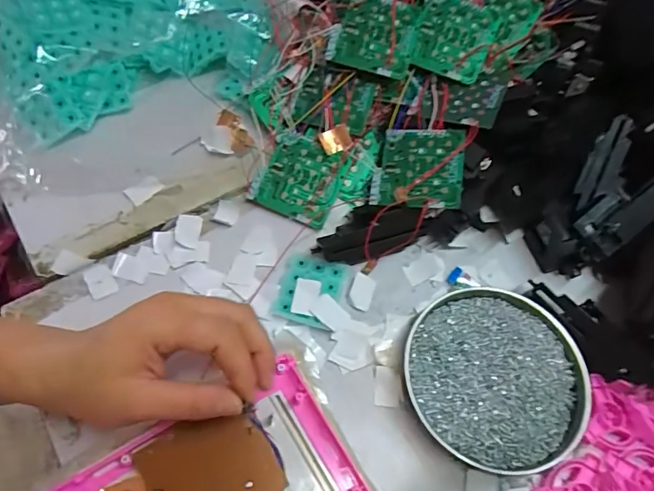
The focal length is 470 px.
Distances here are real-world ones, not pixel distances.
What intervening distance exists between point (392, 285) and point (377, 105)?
16.6cm

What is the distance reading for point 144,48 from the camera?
0.45 metres

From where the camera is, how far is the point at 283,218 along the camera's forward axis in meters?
0.42

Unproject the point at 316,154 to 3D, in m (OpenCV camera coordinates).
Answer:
(-0.010, -0.082, 0.430)

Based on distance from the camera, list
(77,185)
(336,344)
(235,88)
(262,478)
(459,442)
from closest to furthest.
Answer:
(262,478) → (459,442) → (336,344) → (77,185) → (235,88)

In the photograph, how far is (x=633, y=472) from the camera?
330mm

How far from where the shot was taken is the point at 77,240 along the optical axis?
0.39m

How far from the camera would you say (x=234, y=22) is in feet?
1.46

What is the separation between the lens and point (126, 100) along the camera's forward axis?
454mm

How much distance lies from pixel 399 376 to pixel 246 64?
0.32 metres

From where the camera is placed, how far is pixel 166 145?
440mm

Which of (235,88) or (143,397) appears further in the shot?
(235,88)

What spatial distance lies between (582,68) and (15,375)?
0.49 meters

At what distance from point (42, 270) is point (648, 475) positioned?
0.48 m

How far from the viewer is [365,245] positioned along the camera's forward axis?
0.39 m

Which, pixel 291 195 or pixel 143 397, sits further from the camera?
pixel 291 195

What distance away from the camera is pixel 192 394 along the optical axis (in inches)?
10.30

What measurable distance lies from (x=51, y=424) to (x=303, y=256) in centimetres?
22.2

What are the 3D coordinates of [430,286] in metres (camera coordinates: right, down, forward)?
(0.090, 0.035, 0.404)

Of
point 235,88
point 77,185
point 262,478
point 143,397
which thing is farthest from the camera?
point 235,88

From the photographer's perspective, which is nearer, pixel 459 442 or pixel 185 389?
pixel 185 389

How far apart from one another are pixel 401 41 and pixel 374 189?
5.46 inches

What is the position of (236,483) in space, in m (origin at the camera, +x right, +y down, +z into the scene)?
(-0.056, 0.147, 0.285)
